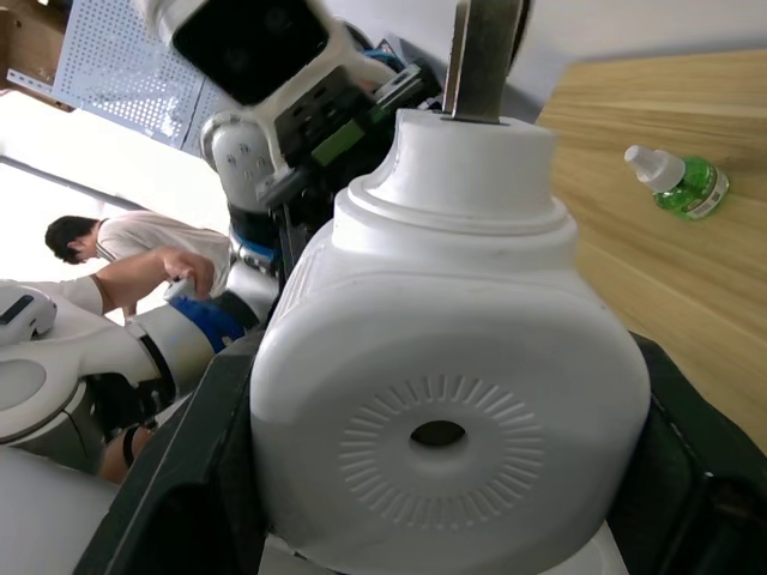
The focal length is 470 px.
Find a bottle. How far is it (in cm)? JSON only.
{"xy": [690, 186], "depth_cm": 34.4}
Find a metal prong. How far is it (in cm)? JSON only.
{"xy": [488, 32], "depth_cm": 6.3}
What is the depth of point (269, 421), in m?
0.064
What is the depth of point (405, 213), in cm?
6.3
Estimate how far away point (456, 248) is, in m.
0.061
